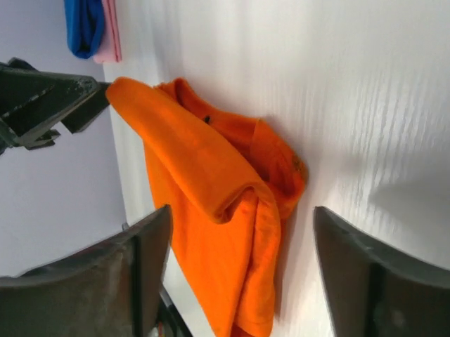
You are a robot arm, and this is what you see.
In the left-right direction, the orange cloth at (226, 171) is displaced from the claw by one centimetre to the left.
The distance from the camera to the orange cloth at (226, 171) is eighteen centimetres.
